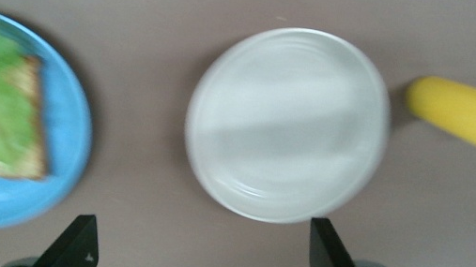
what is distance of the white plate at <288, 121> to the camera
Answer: The white plate at <288, 121> sits about 35.7 cm away.
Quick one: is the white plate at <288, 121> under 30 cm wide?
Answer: Yes
